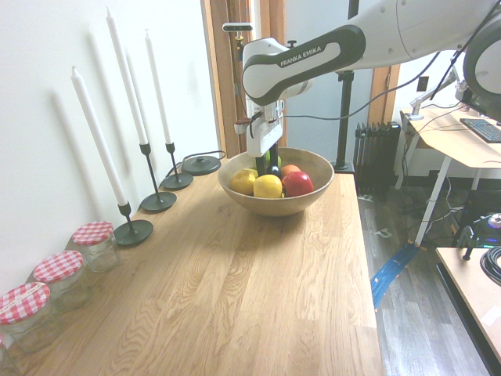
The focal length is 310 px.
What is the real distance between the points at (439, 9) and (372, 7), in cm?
10.3
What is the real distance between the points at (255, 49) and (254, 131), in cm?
17.8
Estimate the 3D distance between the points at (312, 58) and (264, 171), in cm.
32.7
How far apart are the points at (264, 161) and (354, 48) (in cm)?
34.9
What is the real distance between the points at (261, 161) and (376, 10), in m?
0.40
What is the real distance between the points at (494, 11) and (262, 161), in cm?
49.9
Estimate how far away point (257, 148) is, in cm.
72.2
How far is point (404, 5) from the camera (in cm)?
46.0
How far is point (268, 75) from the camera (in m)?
0.58
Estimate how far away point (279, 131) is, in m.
0.85
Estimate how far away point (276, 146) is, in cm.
86.0
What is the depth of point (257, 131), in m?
0.71
